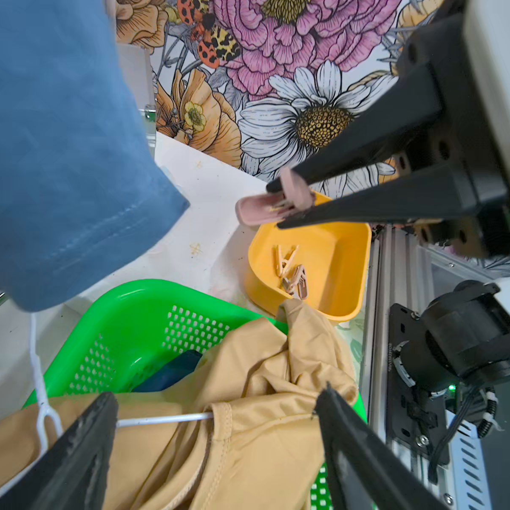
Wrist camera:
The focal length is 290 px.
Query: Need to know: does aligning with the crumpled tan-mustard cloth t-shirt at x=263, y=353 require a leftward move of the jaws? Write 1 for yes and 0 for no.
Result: 0
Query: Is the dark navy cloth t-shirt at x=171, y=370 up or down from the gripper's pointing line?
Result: Down
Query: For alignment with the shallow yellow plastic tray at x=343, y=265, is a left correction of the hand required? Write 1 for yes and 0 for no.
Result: 0
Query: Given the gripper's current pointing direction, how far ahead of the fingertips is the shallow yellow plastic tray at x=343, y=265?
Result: About 14.1 inches
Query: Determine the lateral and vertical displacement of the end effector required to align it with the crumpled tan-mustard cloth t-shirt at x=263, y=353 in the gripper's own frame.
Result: Right 1.5 inches, down 4.2 inches
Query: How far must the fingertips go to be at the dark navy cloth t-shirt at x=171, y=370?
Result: About 8.6 inches
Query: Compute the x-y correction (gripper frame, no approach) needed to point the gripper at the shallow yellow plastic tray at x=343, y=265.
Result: Right 8.2 inches, down 6.2 inches
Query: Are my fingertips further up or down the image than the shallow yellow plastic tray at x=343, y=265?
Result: Down
